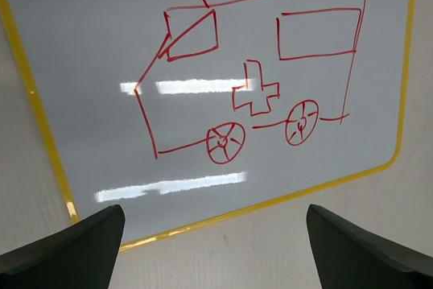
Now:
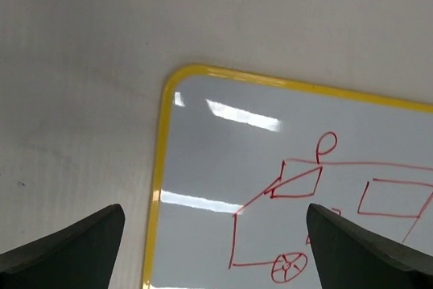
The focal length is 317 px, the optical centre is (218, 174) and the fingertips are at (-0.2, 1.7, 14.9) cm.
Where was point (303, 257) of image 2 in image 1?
[238, 127]
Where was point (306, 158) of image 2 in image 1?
[190, 3]
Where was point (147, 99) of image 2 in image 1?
out of view
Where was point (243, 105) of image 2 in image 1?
out of view
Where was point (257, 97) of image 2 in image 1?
out of view
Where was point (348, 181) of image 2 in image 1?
[253, 22]
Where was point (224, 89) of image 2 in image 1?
out of view
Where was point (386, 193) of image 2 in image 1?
[305, 29]
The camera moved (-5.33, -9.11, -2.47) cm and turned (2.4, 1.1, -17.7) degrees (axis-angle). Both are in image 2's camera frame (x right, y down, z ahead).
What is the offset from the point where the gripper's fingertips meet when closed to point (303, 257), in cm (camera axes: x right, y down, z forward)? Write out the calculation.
Same point in image 1: (238, 127)
Lens distortion: small
Without the rotation = (238, 127) rotated by (-2.4, -1.1, 17.7) degrees = (243, 148)
Parallax in y = 148 - 257 = -109 px
Pixels from centre = 148 - 174 = -26 px
Depth = (focal length * move down - pixels from centre * move ahead) / parallax = (317 * (-9.11) - (-26) * (-2.47)) / (-109) = (-2887.87 - 64.22) / (-109) = -2952.09 / (-109) = 27.1 cm
Right of the camera = (x - centre x) * depth / focal length = (303 - 218) * 27.1 / 317 = 7.3 cm
Down from the camera = (y - centre y) * depth / focal length = (257 - 174) * 27.1 / 317 = 7.1 cm
From the fingertips = (right, down, depth) - fingertips = (7.3, 7.1, 27.1) - (-0.2, 1.7, 14.9) = (7.5, 5.4, 12.2) cm
Between the fingers? no
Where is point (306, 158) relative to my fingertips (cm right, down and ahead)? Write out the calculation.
Same point in image 1: (190, 3)
Lens distortion: small
Without the rotation = (190, 3) rotated by (-2.4, -1.1, 17.7) degrees = (235, 18)
Parallax in y = 18 - 158 = -140 px
Pixels from centre = 18 - 174 = -156 px
Depth = (focal length * move down - pixels from centre * move ahead) / parallax = (317 * (-9.11) - (-156) * (-2.47)) / (-140) = (-2887.87 - 385.32) / (-140) = -3273.19 / (-140) = 23.4 cm
Right of the camera = (x - centre x) * depth / focal length = (306 - 218) * 23.4 / 317 = 6.5 cm
Down from the camera = (y - centre y) * depth / focal length = (158 - 174) * 23.4 / 317 = -1.2 cm
From the fingertips = (right, down, depth) - fingertips = (6.5, -1.2, 23.4) - (-0.2, 1.7, 14.9) = (6.7, -2.9, 8.5) cm
Between the fingers? no
